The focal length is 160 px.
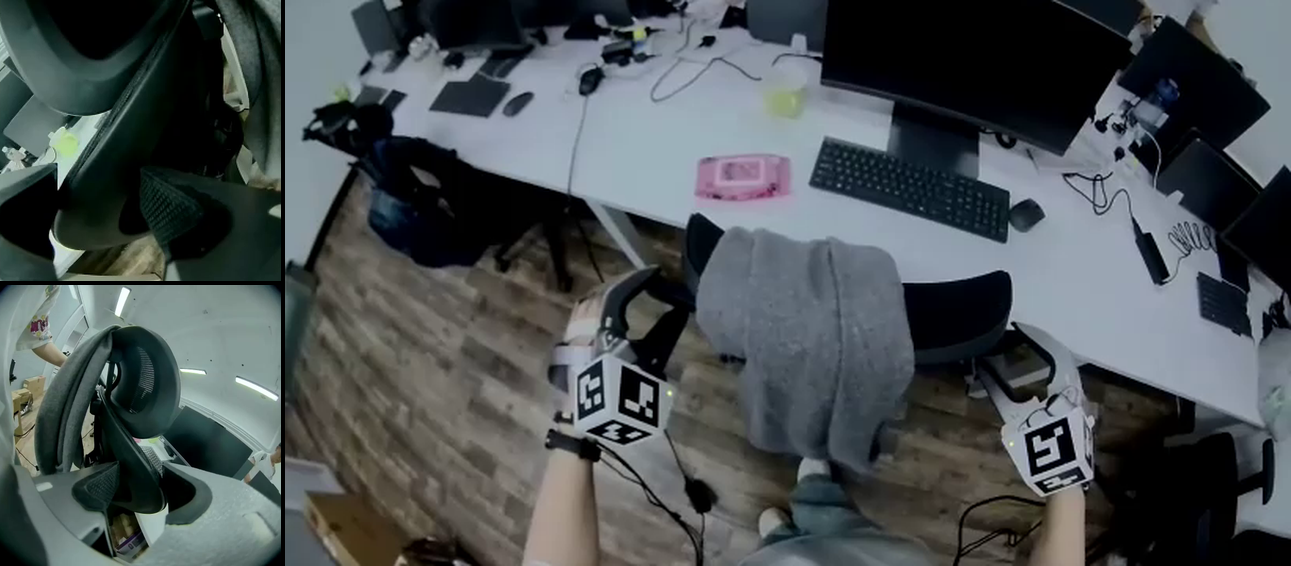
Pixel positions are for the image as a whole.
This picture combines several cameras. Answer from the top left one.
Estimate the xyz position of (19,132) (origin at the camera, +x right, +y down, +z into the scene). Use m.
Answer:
(-0.567, -0.006, 0.639)

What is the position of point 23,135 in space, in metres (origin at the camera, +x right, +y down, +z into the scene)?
(-0.552, 0.007, 0.656)

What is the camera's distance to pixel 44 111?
681 millimetres

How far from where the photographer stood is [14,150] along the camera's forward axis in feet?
2.400

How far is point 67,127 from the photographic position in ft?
2.437

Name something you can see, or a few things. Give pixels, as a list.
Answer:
- armrest [110,140]

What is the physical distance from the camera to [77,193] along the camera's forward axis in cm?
8.8

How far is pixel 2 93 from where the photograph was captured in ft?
2.144

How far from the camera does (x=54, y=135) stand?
23.36 inches

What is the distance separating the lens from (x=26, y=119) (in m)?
0.646

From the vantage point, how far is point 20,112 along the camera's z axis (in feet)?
2.035
